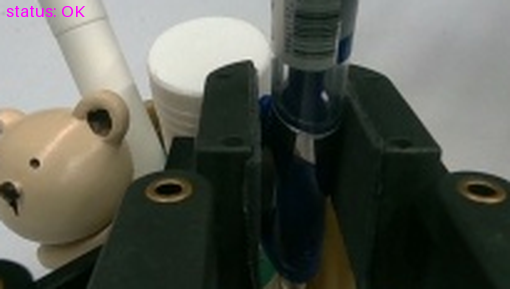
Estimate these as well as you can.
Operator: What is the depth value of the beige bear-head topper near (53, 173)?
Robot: approx. 9.3 cm
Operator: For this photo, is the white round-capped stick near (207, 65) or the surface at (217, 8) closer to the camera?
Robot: the white round-capped stick near (207, 65)
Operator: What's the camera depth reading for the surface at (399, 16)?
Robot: approx. 31.3 cm
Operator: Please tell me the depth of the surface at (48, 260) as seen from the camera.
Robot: approx. 9.9 cm
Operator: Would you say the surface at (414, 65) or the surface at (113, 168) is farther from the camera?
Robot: the surface at (414, 65)
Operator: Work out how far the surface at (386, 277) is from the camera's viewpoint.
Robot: approx. 6.9 cm
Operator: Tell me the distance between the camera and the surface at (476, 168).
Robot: approx. 23.6 cm
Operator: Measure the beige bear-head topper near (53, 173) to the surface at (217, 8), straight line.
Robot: approx. 22.9 cm
